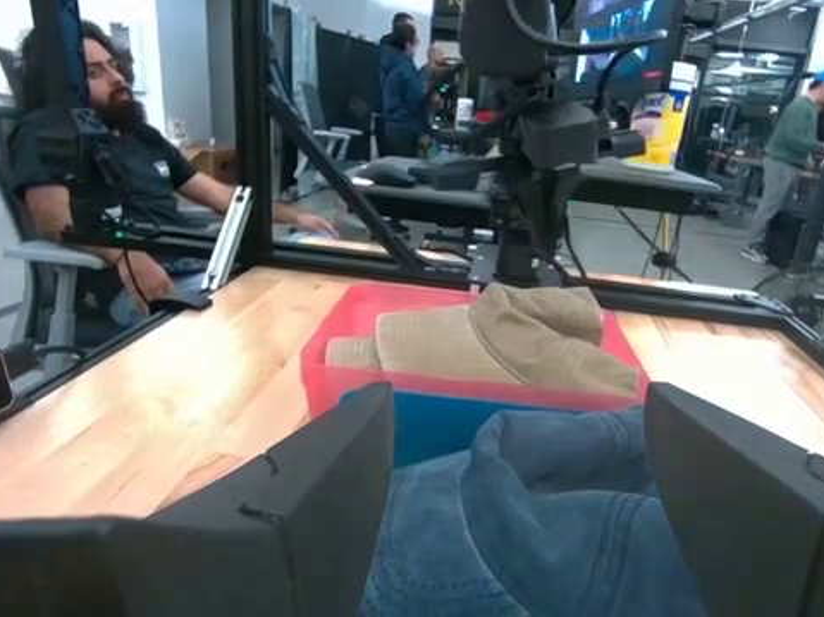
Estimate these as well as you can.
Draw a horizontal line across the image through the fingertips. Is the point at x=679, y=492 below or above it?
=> below
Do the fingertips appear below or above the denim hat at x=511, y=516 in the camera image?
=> above
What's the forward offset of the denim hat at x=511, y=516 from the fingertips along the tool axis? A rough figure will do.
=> 9 centimetres
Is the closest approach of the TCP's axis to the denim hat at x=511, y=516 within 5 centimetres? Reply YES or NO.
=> NO
